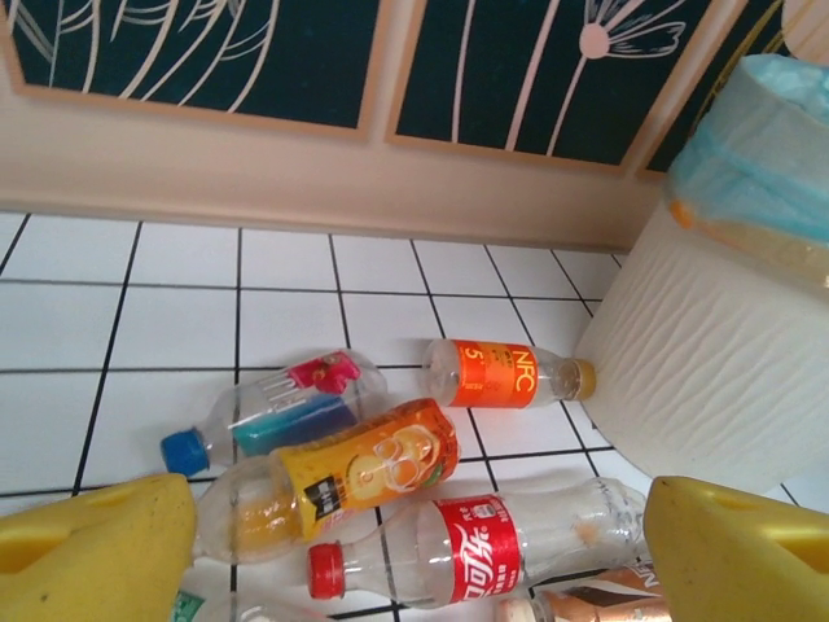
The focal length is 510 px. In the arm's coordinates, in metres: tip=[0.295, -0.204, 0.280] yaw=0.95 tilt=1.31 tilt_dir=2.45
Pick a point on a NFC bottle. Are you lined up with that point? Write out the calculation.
NFC bottle: at (499, 373)
Going straight down, the gripper lands: below the image
Gap right in the image ≈ 0.128 m
Gap up in the image ≈ 0.239 m
Image right, in the arm's axes = (cos(yaw), sin(yaw)) = (cos(0.95), sin(0.95)) = (0.582, 0.813)
Image up, in the arm's axes = (-sin(yaw), cos(yaw)) = (-0.813, 0.582)
Move = gap right · image right + gap up · image up = 0.128 · (0.582, 0.813) + 0.239 · (-0.813, 0.582) = (-0.120, 0.243) m
New position = tip + move = (0.295, -0.204) + (-0.120, 0.243) = (0.175, 0.039) m
Length of the move = √((-0.120)² + 0.243²) = 0.271 m
Lined up (within 0.02 m)? 0.271 ≥ 0.02, so no
